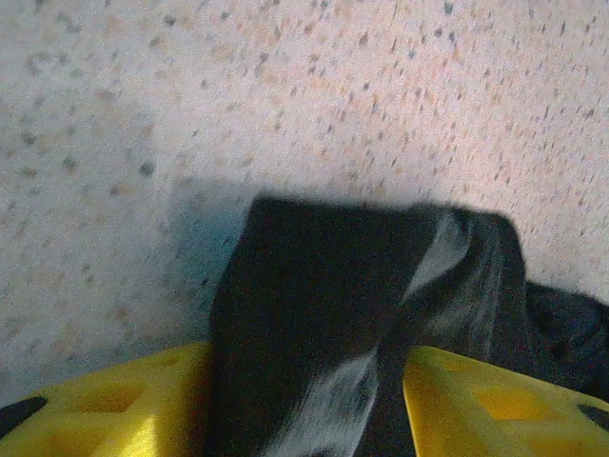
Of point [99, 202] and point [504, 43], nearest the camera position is point [99, 202].
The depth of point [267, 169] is 10.0 centimeters.
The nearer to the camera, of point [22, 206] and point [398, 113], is point [22, 206].
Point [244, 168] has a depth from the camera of 9.7 centimeters.
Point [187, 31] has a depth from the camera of 8.5 centimeters.
